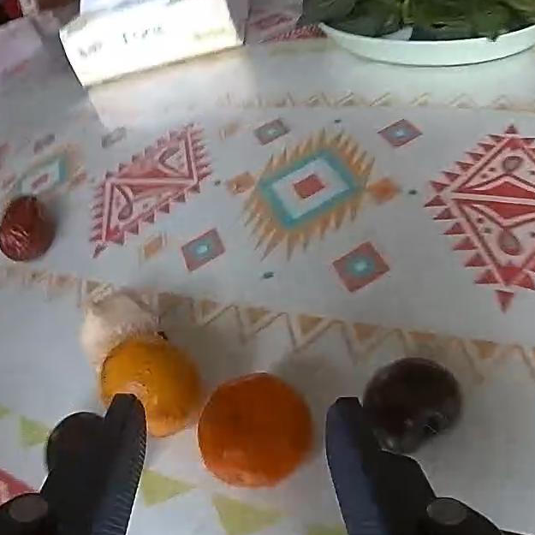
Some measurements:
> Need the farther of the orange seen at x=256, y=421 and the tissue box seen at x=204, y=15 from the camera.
the tissue box
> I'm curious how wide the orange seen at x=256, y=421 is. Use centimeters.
3.2 cm
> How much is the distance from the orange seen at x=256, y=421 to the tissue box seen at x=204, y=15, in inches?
12.2 in
